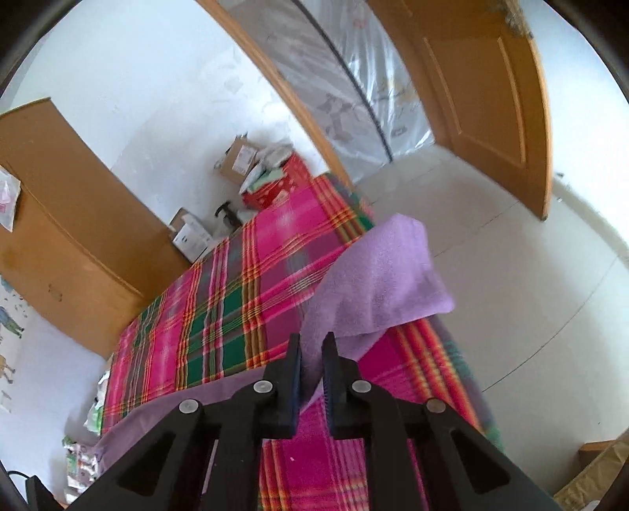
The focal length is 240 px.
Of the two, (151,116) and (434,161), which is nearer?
(151,116)

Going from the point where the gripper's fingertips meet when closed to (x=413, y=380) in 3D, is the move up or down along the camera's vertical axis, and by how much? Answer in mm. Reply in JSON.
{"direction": "down", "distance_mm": 34}

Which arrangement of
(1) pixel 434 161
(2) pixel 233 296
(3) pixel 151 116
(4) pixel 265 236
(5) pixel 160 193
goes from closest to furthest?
(2) pixel 233 296 → (4) pixel 265 236 → (3) pixel 151 116 → (5) pixel 160 193 → (1) pixel 434 161

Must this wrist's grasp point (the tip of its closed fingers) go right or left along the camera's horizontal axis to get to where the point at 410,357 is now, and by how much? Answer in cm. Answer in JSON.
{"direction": "right", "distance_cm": 6.7}

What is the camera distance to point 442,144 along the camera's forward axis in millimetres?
1326

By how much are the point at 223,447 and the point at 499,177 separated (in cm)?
144.4

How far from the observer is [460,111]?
88.1 cm

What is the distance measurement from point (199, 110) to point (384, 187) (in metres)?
1.18

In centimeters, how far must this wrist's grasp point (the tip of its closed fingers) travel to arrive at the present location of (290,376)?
4.1

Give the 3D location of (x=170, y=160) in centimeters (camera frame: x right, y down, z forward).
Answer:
(-74.9, -61.1, 100.3)

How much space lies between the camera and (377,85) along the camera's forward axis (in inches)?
45.28

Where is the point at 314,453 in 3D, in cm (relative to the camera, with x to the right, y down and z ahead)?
(0.2, 12.9, 14.1)

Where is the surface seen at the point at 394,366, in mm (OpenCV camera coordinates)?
(58, 64, 153)

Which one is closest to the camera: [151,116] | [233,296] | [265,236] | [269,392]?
[269,392]

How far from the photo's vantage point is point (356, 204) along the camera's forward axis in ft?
0.95

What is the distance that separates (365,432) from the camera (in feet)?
0.22

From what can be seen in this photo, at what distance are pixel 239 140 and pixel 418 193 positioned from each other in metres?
1.00

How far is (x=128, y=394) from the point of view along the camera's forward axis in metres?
0.33

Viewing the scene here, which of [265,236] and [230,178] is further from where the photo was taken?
[230,178]

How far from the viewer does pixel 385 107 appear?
1.26 m

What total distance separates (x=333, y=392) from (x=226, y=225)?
1.34m

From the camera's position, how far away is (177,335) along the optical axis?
338 millimetres

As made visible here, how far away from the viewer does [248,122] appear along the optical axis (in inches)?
38.64

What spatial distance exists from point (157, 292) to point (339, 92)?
1512mm

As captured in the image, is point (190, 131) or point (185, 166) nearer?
point (190, 131)

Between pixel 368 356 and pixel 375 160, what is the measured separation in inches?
65.00

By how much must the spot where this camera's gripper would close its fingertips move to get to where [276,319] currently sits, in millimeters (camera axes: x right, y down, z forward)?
(-37, 8, 113)
